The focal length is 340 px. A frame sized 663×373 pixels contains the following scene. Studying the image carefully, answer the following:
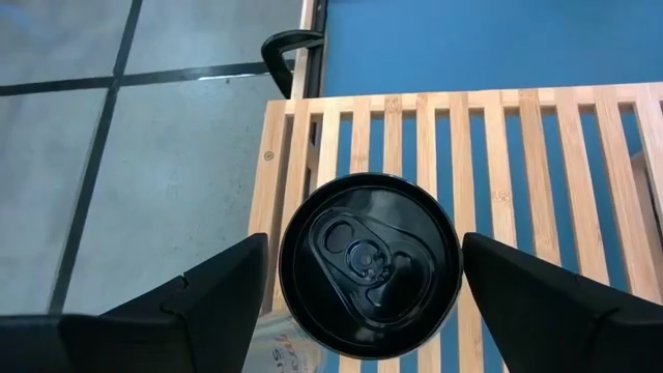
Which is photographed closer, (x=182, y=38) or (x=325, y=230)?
(x=325, y=230)

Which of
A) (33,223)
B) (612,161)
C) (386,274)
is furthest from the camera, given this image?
(33,223)

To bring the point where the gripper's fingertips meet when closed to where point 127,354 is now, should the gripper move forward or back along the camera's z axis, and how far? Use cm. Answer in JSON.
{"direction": "back", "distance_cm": 6.4}

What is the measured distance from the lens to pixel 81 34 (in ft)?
6.216

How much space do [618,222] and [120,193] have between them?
1717 millimetres

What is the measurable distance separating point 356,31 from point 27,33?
8.169 feet

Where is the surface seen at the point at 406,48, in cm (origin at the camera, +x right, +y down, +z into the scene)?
(10.4, -20.6, 48.5)

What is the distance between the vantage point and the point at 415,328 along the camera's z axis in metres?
0.100

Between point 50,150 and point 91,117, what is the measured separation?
261 millimetres

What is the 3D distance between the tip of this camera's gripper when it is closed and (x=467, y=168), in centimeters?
17.8

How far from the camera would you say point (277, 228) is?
10.82 inches

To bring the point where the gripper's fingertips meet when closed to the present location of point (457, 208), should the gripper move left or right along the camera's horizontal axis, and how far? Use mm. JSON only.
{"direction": "right", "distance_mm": 81}

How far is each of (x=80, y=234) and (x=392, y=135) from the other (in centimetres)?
169.1

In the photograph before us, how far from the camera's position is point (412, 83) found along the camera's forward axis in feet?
1.531

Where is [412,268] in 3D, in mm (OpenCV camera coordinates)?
(24, 24, 104)

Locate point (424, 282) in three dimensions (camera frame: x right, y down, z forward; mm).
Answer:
(27, 28, 103)

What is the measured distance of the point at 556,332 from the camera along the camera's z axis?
0.221ft

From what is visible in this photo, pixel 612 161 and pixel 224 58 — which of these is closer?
pixel 612 161

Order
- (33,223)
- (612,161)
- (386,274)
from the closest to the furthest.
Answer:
(386,274)
(612,161)
(33,223)

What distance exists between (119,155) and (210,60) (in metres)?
0.626

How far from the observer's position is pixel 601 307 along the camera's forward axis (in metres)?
0.060

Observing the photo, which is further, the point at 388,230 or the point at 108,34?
the point at 108,34

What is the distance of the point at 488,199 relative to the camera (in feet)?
0.833

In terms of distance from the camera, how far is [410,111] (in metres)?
0.283

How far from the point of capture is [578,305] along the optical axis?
62mm

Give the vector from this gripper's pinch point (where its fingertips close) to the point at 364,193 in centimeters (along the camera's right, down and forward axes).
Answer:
(0.0, -1.8, 0.1)

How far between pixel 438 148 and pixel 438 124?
0.073 feet
